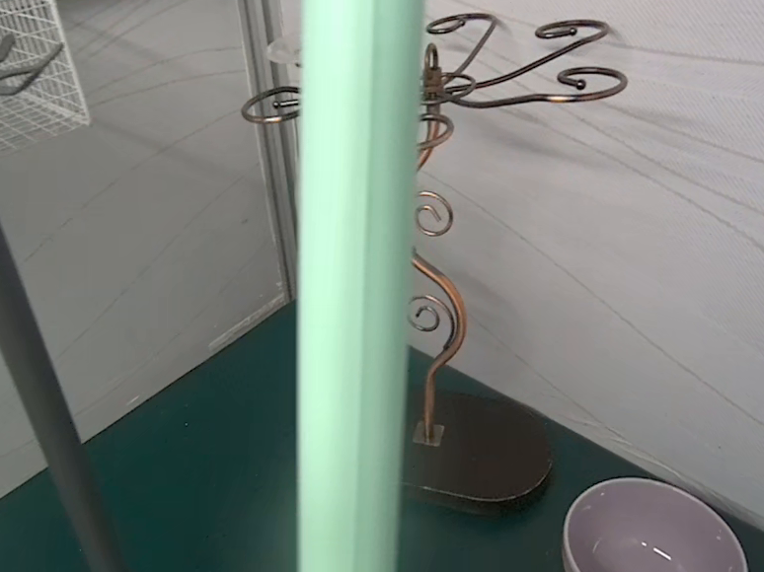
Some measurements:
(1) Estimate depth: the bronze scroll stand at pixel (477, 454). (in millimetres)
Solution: ~614 millimeters
